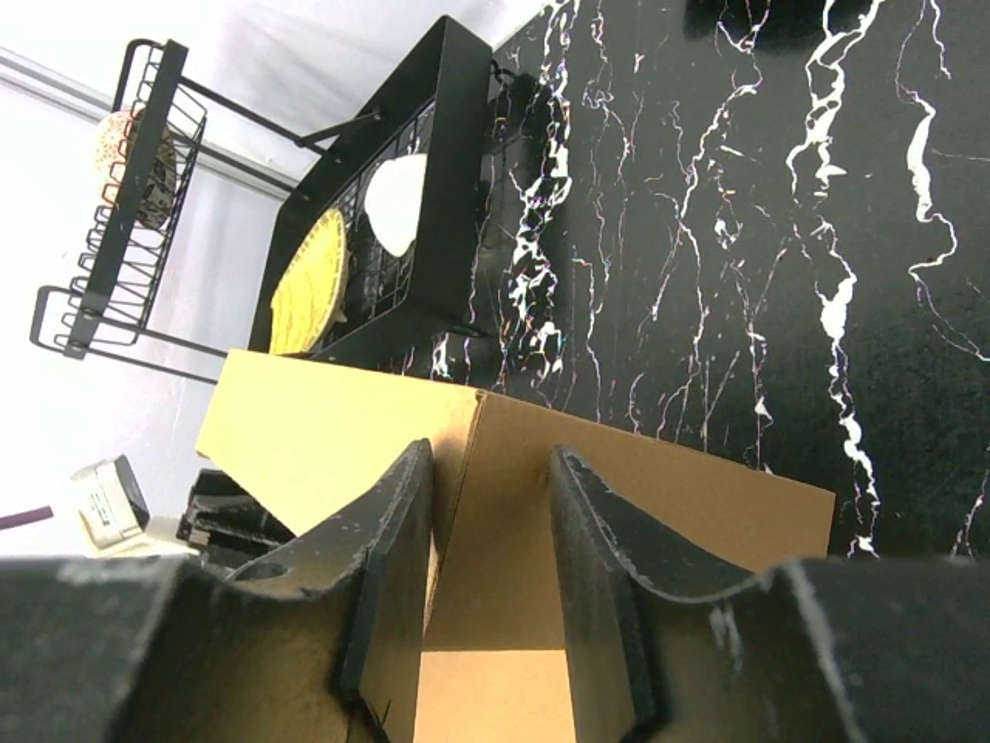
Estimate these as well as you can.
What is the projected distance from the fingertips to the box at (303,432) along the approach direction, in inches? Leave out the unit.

1.9

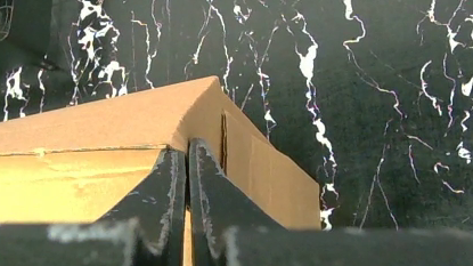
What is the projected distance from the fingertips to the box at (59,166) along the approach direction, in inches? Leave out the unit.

0.8

